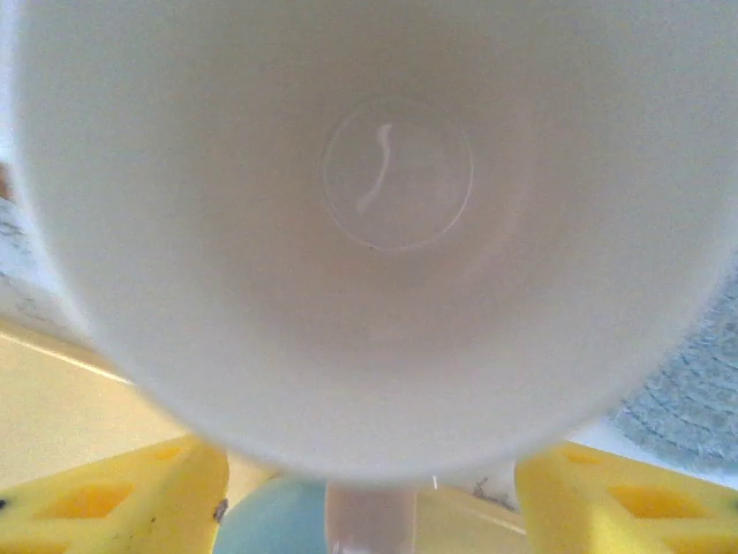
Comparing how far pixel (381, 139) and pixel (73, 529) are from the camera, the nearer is pixel (73, 529).
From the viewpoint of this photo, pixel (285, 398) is 2.5 inches away.
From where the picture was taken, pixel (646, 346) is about 1.9 inches away.
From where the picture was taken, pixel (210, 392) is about 2.3 inches away.
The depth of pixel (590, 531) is 2.5 inches.
